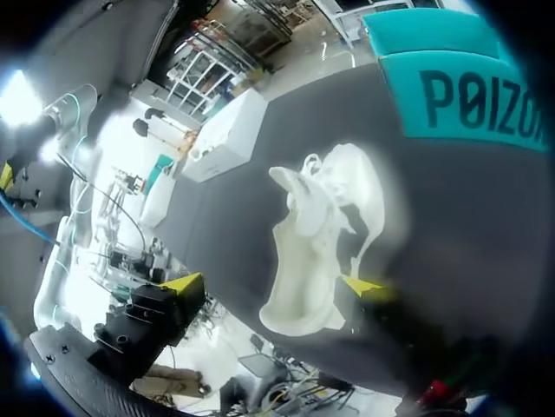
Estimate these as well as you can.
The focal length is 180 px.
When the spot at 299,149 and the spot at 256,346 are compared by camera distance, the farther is the spot at 256,346.
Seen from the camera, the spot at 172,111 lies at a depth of 158.9 inches.
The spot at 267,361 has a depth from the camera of 32.7 inches.
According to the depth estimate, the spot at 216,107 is 125.3 inches from the camera.
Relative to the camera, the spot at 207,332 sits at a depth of 61.6 inches.
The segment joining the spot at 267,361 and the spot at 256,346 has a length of 11.7 inches.
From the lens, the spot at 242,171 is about 21.7 inches away.
